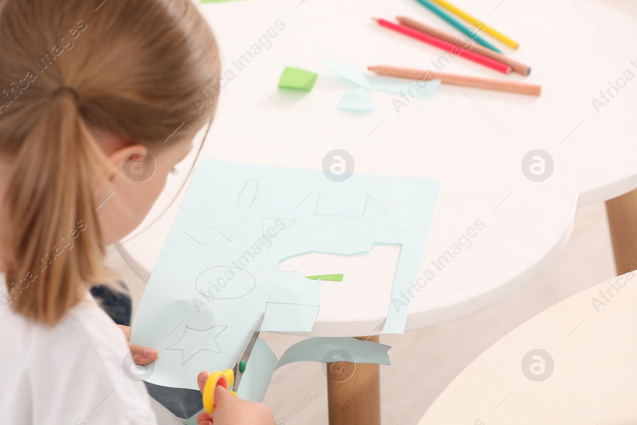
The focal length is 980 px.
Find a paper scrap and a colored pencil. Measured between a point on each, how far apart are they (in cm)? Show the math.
Paper scrap: pixel (253, 250), depth: about 82.5 cm
Colored pencil: pixel (458, 80), depth: about 93.8 cm
Offset in the image plane: about 25.8 cm
Depth offset = 93.8 - 82.5 = 11.3 cm
Straight-line distance = sqrt(offset in the image plane^2 + depth offset^2) = sqrt(25.8^2 + 11.3^2) = 28.2 cm
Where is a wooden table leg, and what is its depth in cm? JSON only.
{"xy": [354, 421], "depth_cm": 87.9}
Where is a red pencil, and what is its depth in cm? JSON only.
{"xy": [446, 45], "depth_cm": 97.6}
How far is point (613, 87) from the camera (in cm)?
92.0
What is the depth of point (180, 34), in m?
0.68
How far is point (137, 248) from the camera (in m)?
0.84
